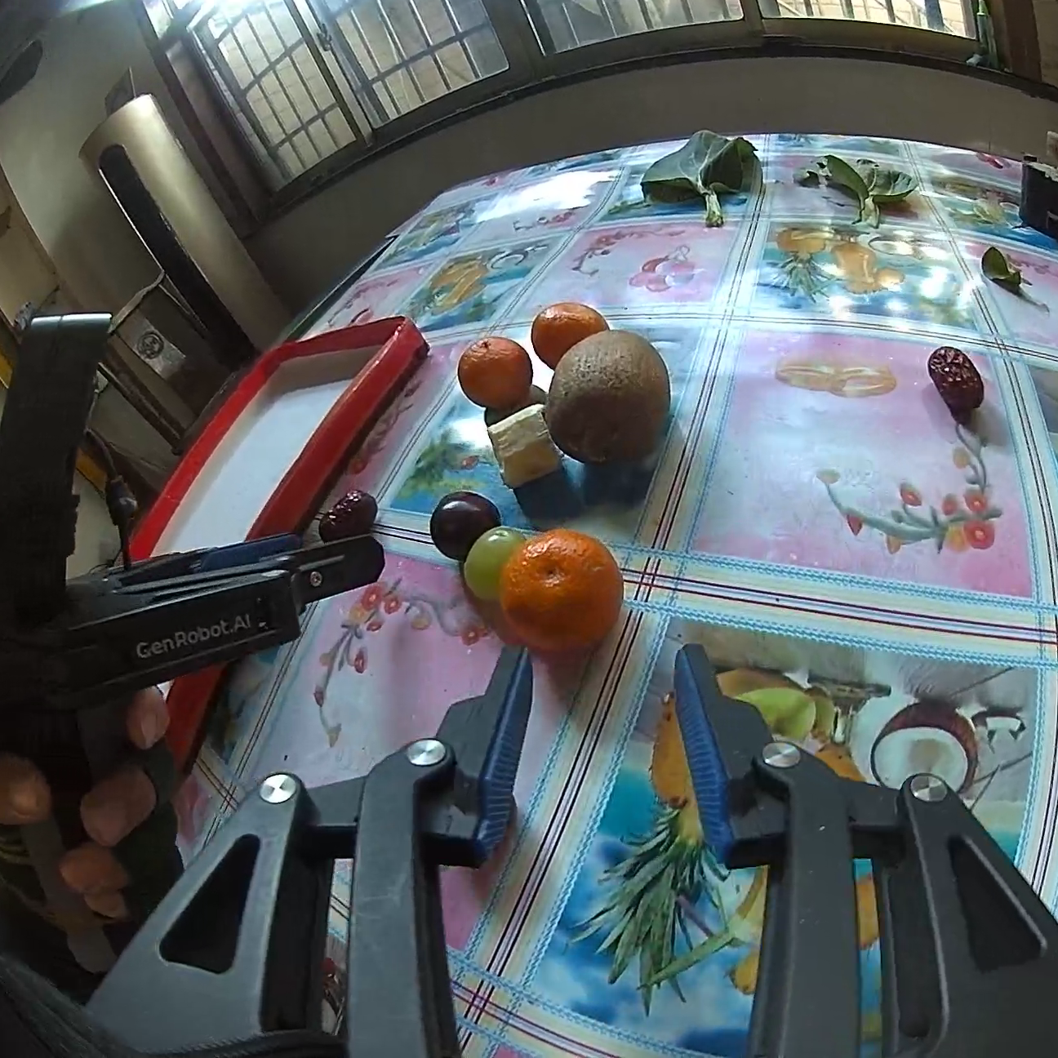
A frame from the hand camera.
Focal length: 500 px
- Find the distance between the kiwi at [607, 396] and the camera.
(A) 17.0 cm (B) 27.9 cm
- (A) 17.0 cm
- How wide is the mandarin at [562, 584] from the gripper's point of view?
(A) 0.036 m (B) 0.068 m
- (A) 0.036 m
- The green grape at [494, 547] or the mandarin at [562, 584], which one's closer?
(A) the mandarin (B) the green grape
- (A) the mandarin
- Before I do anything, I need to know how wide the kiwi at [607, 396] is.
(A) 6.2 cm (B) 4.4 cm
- (B) 4.4 cm
